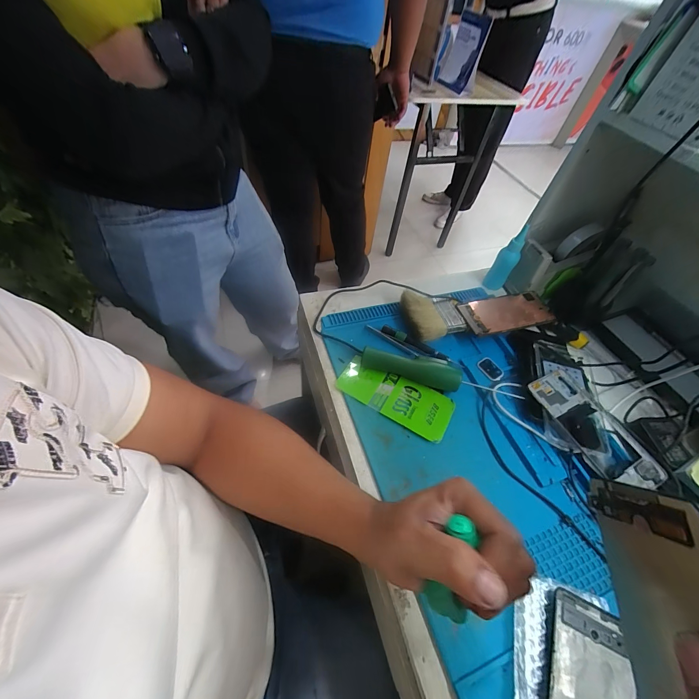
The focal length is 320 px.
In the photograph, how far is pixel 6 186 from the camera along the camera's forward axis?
102.8 centimetres

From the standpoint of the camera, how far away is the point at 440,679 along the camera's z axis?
27.1 centimetres

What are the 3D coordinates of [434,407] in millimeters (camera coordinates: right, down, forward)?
(112, 76, 419)

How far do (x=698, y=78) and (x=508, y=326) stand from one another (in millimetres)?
317

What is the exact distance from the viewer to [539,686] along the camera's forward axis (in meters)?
0.27

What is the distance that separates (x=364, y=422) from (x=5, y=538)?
312 millimetres

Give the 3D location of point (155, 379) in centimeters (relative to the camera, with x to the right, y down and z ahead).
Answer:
(-18.8, 2.9, 30.9)

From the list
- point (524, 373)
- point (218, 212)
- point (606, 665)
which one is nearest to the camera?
point (606, 665)

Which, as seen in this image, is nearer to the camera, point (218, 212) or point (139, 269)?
point (139, 269)

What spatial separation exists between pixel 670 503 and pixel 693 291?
52.6 centimetres

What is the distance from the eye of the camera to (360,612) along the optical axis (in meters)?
0.47

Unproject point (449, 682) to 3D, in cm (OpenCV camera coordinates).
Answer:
(8.5, 28.3, 27.0)

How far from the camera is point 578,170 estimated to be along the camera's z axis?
47.7 centimetres

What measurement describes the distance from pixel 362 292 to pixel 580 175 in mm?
374

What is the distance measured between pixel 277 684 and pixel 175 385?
0.37 meters

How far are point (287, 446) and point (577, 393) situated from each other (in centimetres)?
38.6

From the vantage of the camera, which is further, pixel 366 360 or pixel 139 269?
pixel 139 269

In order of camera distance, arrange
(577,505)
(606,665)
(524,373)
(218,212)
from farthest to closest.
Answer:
(218,212), (524,373), (577,505), (606,665)

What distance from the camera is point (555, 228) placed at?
55.2 centimetres

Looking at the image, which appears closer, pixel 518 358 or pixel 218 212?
pixel 518 358

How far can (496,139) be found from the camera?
1.51 m

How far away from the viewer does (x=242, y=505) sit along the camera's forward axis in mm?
325

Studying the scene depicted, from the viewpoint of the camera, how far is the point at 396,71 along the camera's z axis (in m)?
0.87
